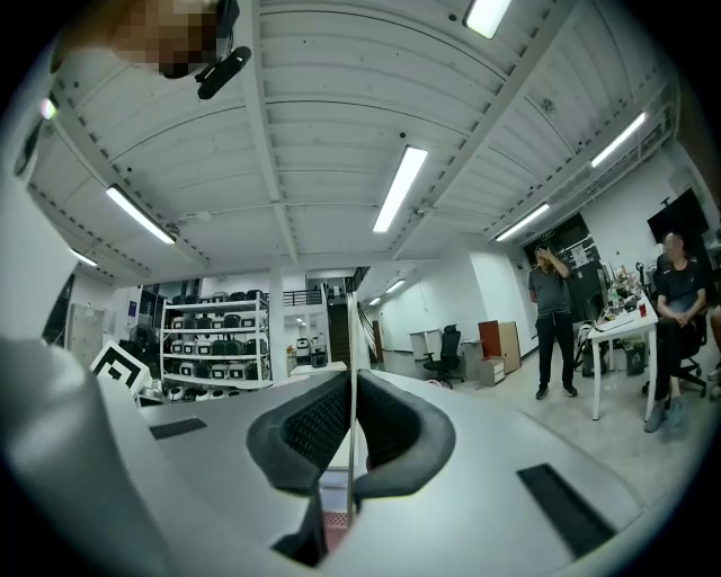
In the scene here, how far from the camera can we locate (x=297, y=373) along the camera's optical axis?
2.163m

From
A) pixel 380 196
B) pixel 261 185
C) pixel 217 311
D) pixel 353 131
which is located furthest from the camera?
pixel 217 311

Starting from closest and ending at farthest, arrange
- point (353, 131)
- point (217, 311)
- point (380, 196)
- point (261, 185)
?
point (353, 131)
point (261, 185)
point (380, 196)
point (217, 311)

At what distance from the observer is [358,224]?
8.807ft

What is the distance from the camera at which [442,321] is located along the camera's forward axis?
372.7 centimetres

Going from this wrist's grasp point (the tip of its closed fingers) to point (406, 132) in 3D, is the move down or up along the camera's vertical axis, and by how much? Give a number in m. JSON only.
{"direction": "up", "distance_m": 1.538}

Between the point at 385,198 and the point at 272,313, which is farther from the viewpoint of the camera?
the point at 272,313

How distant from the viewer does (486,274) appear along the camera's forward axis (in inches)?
114.15

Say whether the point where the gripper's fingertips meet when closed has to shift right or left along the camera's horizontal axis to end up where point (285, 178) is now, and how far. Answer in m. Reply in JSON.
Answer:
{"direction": "left", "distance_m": 0.813}

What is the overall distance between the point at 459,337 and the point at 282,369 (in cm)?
314.7

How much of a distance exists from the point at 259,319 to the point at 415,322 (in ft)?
12.979

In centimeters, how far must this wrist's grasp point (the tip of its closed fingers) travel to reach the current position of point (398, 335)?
591.4

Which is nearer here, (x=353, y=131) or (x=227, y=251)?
(x=353, y=131)

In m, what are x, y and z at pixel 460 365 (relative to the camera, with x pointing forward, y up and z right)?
(2.771, -1.505, 1.917)

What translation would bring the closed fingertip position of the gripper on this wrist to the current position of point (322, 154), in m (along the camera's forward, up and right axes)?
(1.346, 1.378, -0.355)

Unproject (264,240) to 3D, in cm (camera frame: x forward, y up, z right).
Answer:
(266.1, 78.3, -162.4)

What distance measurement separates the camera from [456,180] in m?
1.690

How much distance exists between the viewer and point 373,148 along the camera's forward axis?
1442 mm

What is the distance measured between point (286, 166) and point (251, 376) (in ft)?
9.670

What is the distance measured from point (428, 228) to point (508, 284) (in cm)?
213.9

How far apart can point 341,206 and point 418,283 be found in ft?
10.395

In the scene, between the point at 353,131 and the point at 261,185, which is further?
the point at 261,185

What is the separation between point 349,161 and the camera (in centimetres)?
157.5

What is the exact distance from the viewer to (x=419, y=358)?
3982 millimetres

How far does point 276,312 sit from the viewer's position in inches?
114.34

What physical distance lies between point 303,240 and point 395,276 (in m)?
3.101

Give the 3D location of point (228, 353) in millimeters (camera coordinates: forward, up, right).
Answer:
(2215, -1069, -2073)
